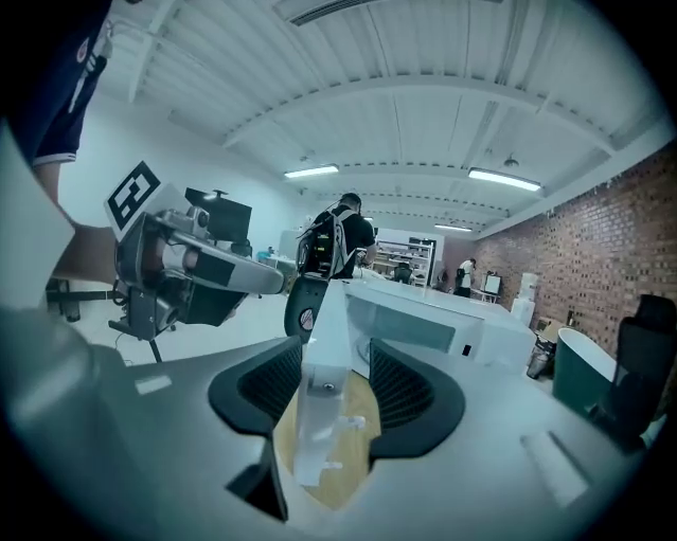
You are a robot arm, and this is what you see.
- sensor-to-spot at pixel 241,150 distance: 2.53 m
- sensor-to-spot at pixel 292,229 distance: 4.49 m
- sensor-to-spot at pixel 246,321 distance: 2.07 m
- sensor-to-spot at pixel 390,230 distance: 4.59 m
- sensor-to-spot at pixel 235,246 distance: 2.79 m
